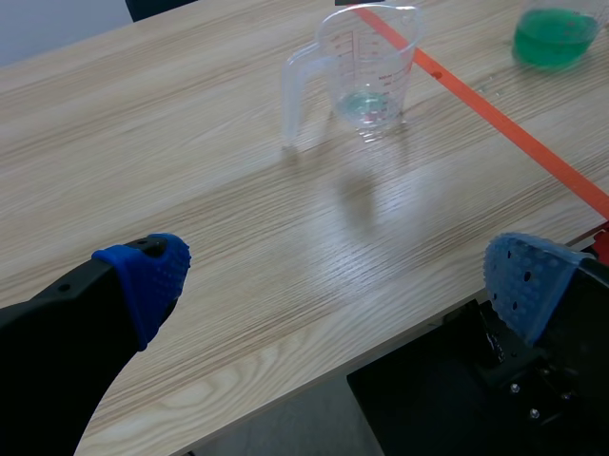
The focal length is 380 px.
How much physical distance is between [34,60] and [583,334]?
0.703 m

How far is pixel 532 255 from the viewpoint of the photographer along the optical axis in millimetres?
86

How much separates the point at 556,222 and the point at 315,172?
20.8 cm

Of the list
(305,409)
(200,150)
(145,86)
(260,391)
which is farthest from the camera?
(305,409)

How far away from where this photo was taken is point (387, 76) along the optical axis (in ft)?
1.054

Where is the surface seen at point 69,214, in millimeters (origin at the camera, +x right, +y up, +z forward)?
(-234, 21, 365)

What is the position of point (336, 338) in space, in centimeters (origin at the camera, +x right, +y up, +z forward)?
(2.1, -7.5, 27.0)

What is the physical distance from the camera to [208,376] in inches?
10.46

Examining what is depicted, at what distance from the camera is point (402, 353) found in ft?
1.564

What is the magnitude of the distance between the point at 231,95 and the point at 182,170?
121mm

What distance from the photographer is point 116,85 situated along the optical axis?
1.569 feet

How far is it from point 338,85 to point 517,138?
0.177m

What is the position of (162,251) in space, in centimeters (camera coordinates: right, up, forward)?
(-3.8, -0.4, 9.8)

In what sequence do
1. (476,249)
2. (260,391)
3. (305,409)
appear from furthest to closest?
(305,409), (476,249), (260,391)

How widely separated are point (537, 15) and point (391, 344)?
14.20 inches

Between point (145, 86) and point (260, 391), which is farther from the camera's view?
point (145, 86)

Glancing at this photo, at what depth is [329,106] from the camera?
0.408 m

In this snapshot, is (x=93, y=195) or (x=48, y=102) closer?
(x=93, y=195)

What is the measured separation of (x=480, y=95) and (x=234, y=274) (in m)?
0.311

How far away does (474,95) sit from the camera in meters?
0.391

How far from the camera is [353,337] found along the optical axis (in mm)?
269

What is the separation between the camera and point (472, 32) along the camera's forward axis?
0.452 metres
